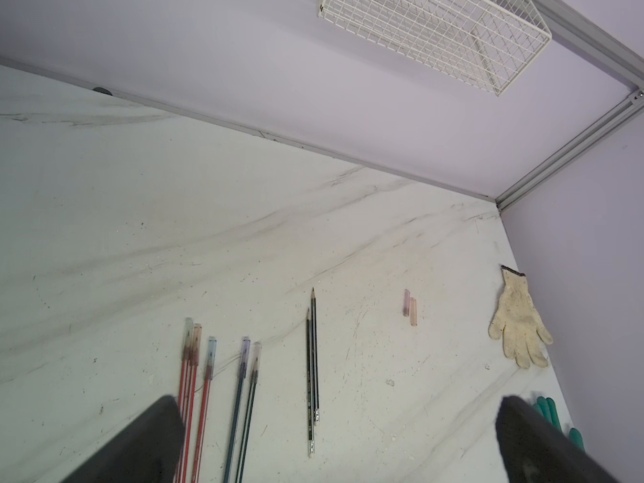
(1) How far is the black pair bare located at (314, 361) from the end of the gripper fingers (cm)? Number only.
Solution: 40.8
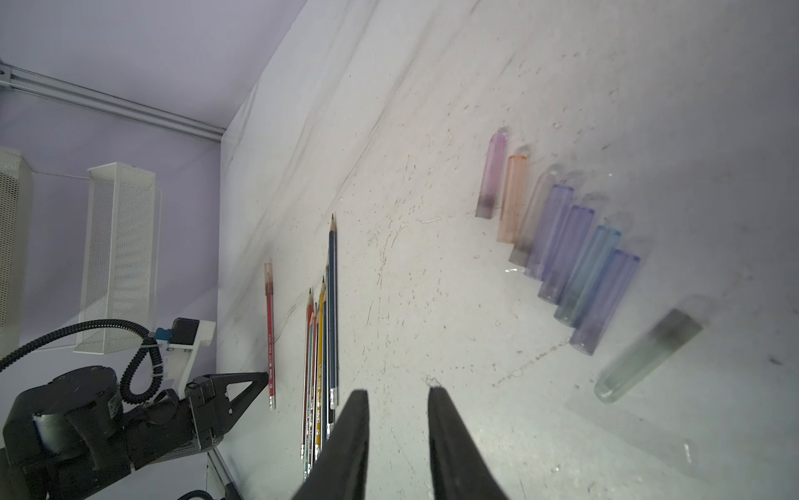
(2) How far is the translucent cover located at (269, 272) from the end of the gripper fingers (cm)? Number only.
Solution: 39.7
